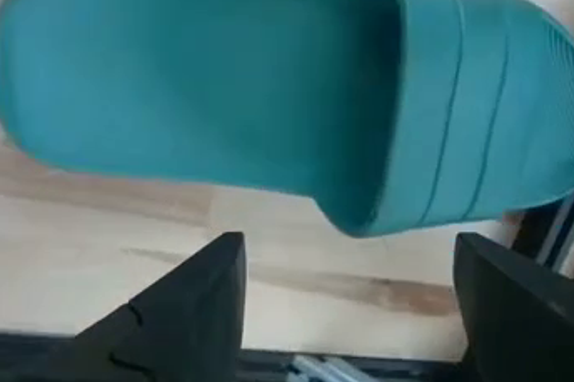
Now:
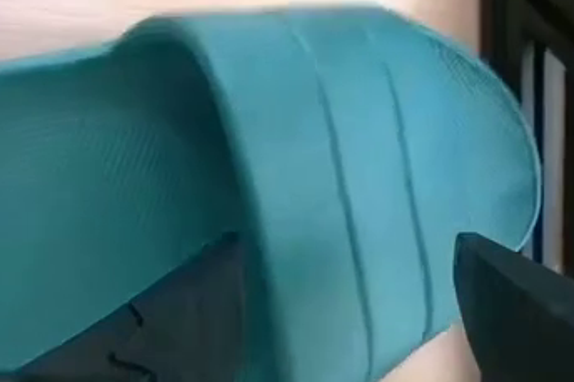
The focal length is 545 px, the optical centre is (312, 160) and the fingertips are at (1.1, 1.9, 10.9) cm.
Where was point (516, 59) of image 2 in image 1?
out of view
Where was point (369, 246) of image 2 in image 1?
[450, 144]
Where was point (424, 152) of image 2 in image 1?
[510, 104]
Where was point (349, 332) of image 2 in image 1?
[421, 186]
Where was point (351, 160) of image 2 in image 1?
[461, 91]
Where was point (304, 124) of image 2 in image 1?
[443, 59]
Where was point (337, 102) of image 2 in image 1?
[467, 52]
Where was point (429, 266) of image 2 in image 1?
[484, 174]
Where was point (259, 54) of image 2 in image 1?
[432, 9]
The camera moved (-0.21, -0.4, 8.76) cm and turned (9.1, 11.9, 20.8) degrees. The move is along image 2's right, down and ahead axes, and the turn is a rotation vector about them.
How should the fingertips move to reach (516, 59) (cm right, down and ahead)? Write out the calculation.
In image 1: out of view, so can't triangulate
Depth by eye: about 20.9 cm
Right of the camera = (x - centre x) * depth / focal length = (516 - 312) * 20.9 / 545 = 7.8 cm
Down from the camera = (y - centre y) * depth / focal length = (59 - 160) * 20.9 / 545 = -3.9 cm
From the fingertips = (right, down, depth) - fingertips = (7.8, -3.9, 20.9) - (1.1, 1.9, 10.9) = (6.7, -5.8, 10.0) cm
Between the fingers? no
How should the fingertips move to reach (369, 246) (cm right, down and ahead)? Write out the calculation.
In image 1: (450, 144)
Lens distortion: small
Corrected for the turn = (450, 144) rotated by (-9.1, -11.9, -20.8) degrees = (338, 202)
Parallax in y = 202 - 246 = -44 px
Pixels from centre = 202 - 160 = 42 px
Depth = (focal length * move down - pixels from centre * move ahead) / parallax = (545 * (-0.4) - 42 * 8.76) / (-44) = (-218 - 367.92) / (-44) = -585.92 / (-44) = 13.3 cm
Right of the camera = (x - centre x) * depth / focal length = (369 - 312) * 13.3 / 545 = 1.4 cm
Down from the camera = (y - centre y) * depth / focal length = (246 - 160) * 13.3 / 545 = 2.1 cm
From the fingertips = (right, down, depth) - fingertips = (1.4, 2.1, 13.3) - (1.1, 1.9, 10.9) = (0.3, 0.2, 2.4) cm
Between the fingers? no
